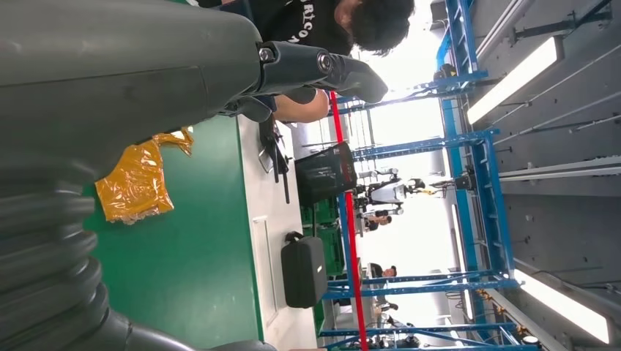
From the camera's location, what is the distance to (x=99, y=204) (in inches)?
14.25
